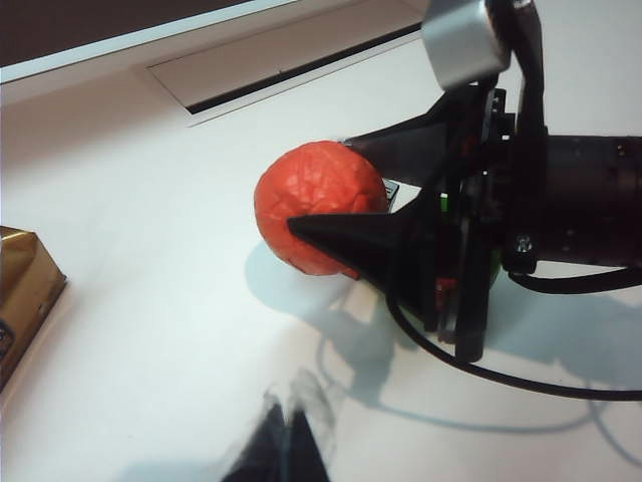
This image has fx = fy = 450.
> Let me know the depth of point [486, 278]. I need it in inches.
I'd say 7.3 inches.
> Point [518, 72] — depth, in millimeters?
Looks like 568 millimeters.
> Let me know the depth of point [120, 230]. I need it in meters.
Roughly 0.355 meters from the viewpoint.
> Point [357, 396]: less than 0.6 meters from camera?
yep
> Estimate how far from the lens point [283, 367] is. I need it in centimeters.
Depth: 30.3 centimeters.
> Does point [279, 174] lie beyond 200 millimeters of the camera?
yep
